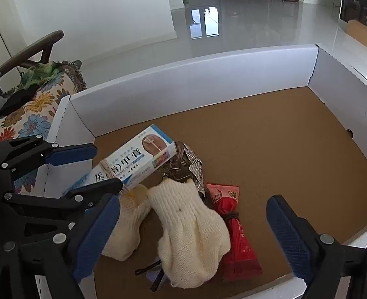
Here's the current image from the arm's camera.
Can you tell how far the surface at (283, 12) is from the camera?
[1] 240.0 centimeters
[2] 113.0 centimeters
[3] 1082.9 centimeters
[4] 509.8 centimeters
[1]

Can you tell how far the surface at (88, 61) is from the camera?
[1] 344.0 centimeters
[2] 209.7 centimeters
[2]

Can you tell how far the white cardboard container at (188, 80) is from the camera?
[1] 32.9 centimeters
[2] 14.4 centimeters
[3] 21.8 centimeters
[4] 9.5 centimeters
[1]

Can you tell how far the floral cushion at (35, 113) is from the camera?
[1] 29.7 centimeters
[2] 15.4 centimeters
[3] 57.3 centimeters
[3]

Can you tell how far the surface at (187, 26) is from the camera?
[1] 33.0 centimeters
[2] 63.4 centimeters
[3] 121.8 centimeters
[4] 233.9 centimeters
[4]

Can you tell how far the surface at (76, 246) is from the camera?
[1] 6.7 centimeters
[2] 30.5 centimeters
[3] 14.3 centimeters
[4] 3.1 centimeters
[1]

